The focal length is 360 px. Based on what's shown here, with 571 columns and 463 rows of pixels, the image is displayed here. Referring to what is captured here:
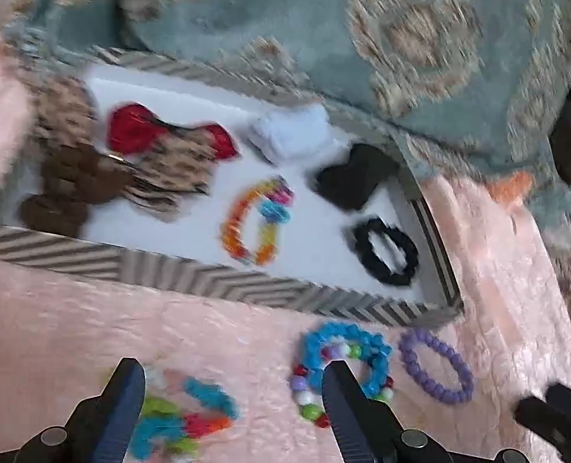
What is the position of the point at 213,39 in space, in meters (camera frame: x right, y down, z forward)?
(-0.072, -0.218, 0.362)

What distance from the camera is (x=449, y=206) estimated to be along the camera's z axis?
395mm

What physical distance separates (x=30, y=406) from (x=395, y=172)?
14.79 inches

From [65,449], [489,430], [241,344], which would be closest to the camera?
[65,449]

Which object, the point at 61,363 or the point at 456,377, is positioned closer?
the point at 61,363

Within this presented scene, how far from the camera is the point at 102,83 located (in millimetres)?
298

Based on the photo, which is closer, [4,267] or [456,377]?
[4,267]

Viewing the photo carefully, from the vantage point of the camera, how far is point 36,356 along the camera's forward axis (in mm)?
140

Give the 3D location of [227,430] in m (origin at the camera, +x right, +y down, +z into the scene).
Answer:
(-0.027, 0.099, 0.161)

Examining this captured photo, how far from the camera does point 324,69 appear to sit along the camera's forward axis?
1.311 feet

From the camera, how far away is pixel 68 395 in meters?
0.135

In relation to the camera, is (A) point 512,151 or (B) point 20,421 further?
(A) point 512,151

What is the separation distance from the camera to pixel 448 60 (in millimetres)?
434

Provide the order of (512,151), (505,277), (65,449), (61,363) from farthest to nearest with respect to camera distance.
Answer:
(512,151) > (505,277) > (61,363) > (65,449)

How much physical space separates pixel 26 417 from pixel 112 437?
0.315 ft

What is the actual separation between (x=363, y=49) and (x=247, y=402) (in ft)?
1.322

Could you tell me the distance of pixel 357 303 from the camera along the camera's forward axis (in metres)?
0.226

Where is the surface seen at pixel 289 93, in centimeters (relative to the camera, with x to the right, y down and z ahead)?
(0.8, -14.3, 35.7)

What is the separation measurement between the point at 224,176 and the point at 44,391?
0.669 ft

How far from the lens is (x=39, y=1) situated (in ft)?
0.826

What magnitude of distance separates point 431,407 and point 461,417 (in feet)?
0.115

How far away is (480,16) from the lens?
0.397 m

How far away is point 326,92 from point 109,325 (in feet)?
1.164
